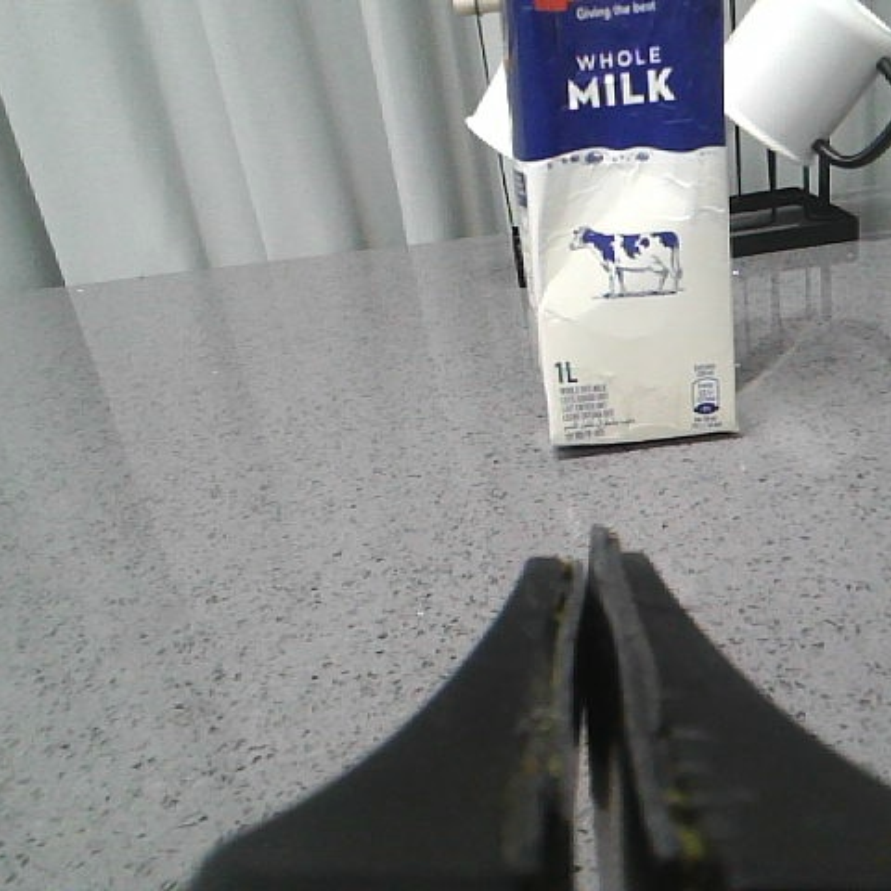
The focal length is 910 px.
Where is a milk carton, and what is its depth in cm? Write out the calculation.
Pixel: (624, 223)
Opposite edges: (522, 223), (726, 216)
Size in pixels = sqrt((726 - 522)^2 + (223 - 216)^2) = 204 px
True size ≈ 7.2 cm
Depth = focal length * true size / size in pixels = 910 * 7.2 / 204 = 32.1 cm
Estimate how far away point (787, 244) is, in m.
0.609
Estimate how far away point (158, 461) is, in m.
0.404
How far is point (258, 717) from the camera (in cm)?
23.9
